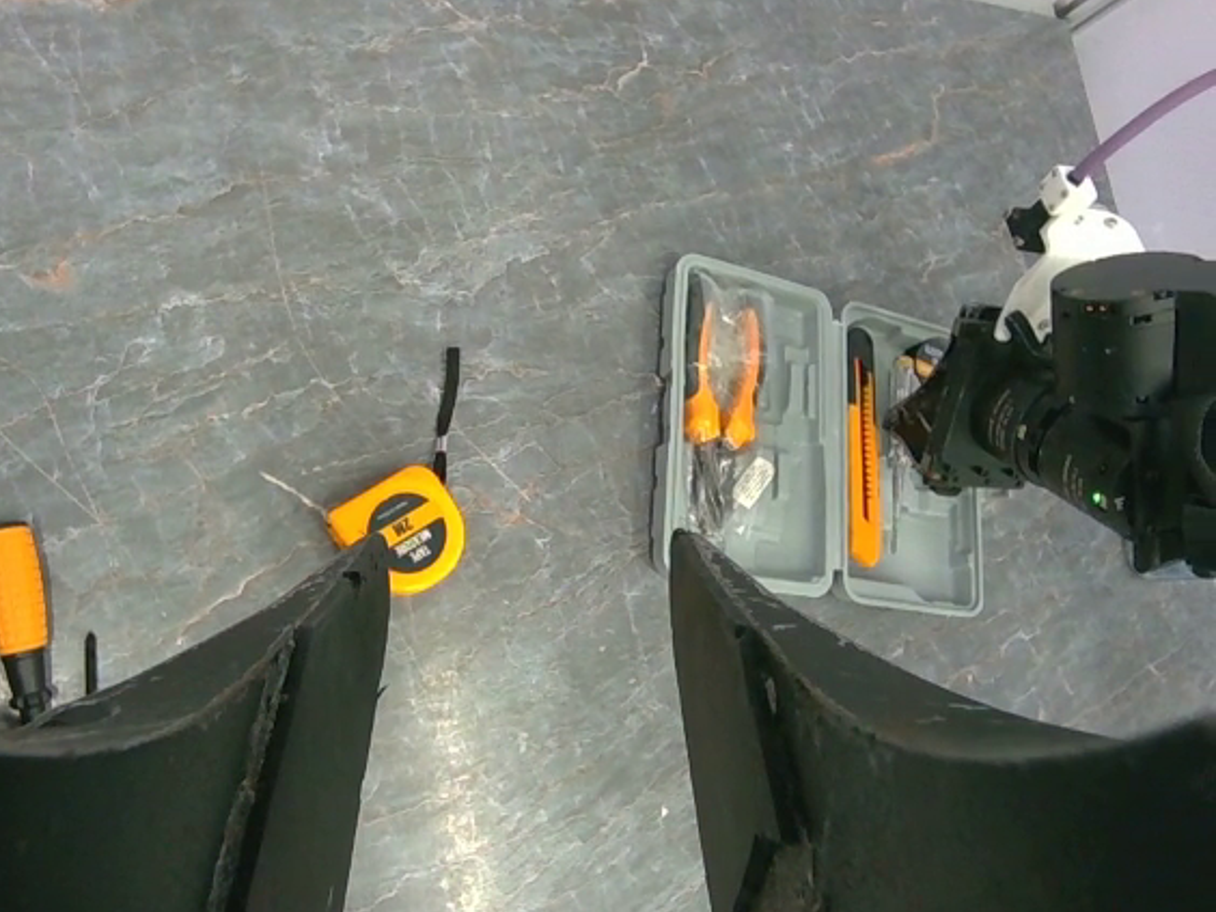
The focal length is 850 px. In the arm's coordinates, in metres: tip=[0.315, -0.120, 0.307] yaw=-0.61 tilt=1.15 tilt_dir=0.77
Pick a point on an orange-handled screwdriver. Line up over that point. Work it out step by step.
Orange-handled screwdriver: pixel (11, 563)
Where the gripper would land: (303, 628)
Gap right in the picture ≈ -0.125 m
Gap up in the picture ≈ 0.025 m
Picture right, in the arm's axes = (cos(yaw), sin(yaw)) = (cos(-0.61), sin(-0.61)) = (0.820, -0.573)
Picture up, in the arm's axes = (-sin(yaw), cos(yaw)) = (0.573, 0.820)
Move = gap right × picture right + gap up × picture up = -0.125 × (0.820, -0.573) + 0.025 × (0.573, 0.820) = (-0.088, 0.092) m
New position = tip + move = (0.315, -0.120) + (-0.088, 0.092) = (0.227, -0.028) m
Length of the move = √((-0.088)² + 0.092²) = 0.127 m
Lined up before moving (within 0.02 m)? 0.127 ≥ 0.02, so no
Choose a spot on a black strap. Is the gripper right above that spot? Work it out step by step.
Black strap: pixel (451, 354)
Where the gripper would land: (303, 628)
Gap right in the picture ≈ 0.071 m
Gap up in the picture ≈ 0.150 m
Picture right, in the arm's axes = (cos(yaw), sin(yaw)) = (cos(-0.61), sin(-0.61)) = (0.820, -0.573)
Picture up, in the arm's axes = (-sin(yaw), cos(yaw)) = (0.573, 0.820)
Move = gap right × picture right + gap up × picture up = 0.071 × (0.820, -0.573) + 0.150 × (0.573, 0.820) = (0.144, 0.082) m
New position = tip + move = (0.315, -0.120) + (0.144, 0.082) = (0.459, -0.038) m
Length of the move = √(0.144² + 0.082²) = 0.166 m
Lined up (within 0.02 m)? 0.166 ≥ 0.02, so no
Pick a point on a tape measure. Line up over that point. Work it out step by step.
Tape measure: pixel (412, 509)
Where the gripper would land: (303, 628)
Gap right in the picture ≈ 0.048 m
Gap up in the picture ≈ 0.059 m
Picture right, in the arm's axes = (cos(yaw), sin(yaw)) = (cos(-0.61), sin(-0.61)) = (0.820, -0.573)
Picture up, in the arm's axes = (-sin(yaw), cos(yaw)) = (0.573, 0.820)
Move = gap right × picture right + gap up × picture up = 0.048 × (0.820, -0.573) + 0.059 × (0.573, 0.820) = (0.073, 0.021) m
New position = tip + move = (0.315, -0.120) + (0.073, 0.021) = (0.388, -0.099) m
Length of the move = √(0.073² + 0.021²) = 0.076 m
Lined up before moving (within 0.02 m)? 0.076 ≥ 0.02, so no
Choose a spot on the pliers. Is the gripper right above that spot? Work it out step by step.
Pliers: pixel (721, 436)
Where the gripper would land: (303, 628)
Gap right in the picture ≈ 0.234 m
Gap up in the picture ≈ 0.114 m
Picture right, in the arm's axes = (cos(yaw), sin(yaw)) = (cos(-0.61), sin(-0.61)) = (0.820, -0.573)
Picture up, in the arm's axes = (-sin(yaw), cos(yaw)) = (0.573, 0.820)
Move = gap right × picture right + gap up × picture up = 0.234 × (0.820, -0.573) + 0.114 × (0.573, 0.820) = (0.257, -0.041) m
New position = tip + move = (0.315, -0.120) + (0.257, -0.041) = (0.572, -0.161) m
Length of the move = √(0.257² + (-0.041)²) = 0.260 m
Lined up (within 0.02 m)? 0.260 ≥ 0.02, so no
